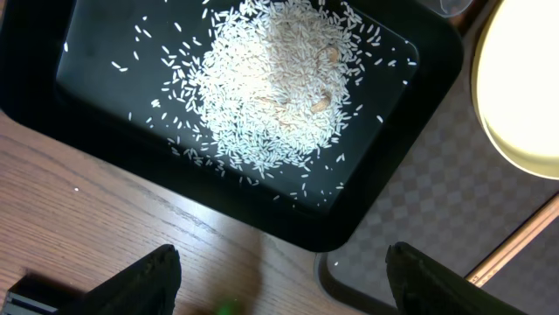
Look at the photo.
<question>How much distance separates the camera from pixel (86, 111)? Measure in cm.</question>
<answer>22.7 centimetres</answer>
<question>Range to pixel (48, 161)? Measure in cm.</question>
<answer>24.0 centimetres</answer>
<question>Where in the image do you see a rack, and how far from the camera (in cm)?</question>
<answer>No rack visible</answer>
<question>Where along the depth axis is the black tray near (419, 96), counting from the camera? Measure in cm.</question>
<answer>21.7 centimetres</answer>
